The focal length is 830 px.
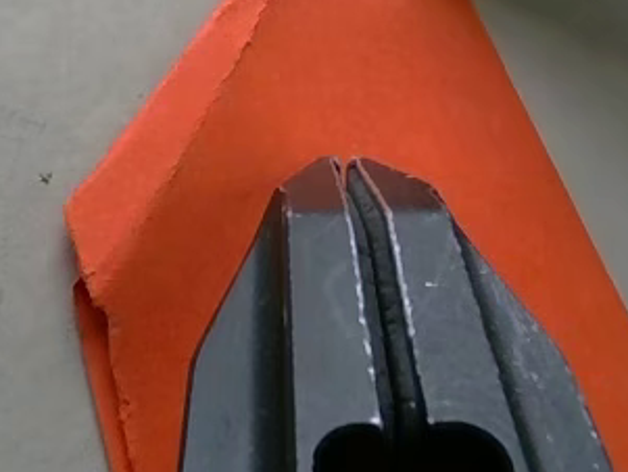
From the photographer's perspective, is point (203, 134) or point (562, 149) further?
point (562, 149)

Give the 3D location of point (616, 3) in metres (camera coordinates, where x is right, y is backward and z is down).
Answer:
(0.058, -0.154, -0.044)

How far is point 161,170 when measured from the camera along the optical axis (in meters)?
0.095

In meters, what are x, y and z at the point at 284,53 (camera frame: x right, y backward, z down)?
(-0.004, -0.109, -0.025)

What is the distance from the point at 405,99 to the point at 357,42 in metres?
0.011

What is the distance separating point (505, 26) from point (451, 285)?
0.079m

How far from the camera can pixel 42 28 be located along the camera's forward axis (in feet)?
0.322

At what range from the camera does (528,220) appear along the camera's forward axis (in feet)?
0.404

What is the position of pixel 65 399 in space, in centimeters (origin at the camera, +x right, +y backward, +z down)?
(-2.5, -8.5, 1.7)

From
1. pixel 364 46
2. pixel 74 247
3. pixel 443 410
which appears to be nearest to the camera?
pixel 443 410

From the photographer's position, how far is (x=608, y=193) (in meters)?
0.134

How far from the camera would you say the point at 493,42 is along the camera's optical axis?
133 mm

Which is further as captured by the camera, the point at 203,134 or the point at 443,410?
the point at 203,134

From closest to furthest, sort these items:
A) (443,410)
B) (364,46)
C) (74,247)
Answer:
(443,410) → (74,247) → (364,46)

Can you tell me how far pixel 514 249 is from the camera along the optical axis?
119 mm

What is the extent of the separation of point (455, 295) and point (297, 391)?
0.055 ft

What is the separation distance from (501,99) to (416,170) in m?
0.026

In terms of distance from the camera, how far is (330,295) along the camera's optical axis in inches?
2.74

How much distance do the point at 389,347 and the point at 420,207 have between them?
0.018 metres

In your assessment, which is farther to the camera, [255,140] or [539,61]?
[539,61]

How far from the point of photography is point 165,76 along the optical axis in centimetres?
10.4

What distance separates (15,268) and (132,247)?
0.012 meters

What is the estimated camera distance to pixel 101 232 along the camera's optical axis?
0.090 metres
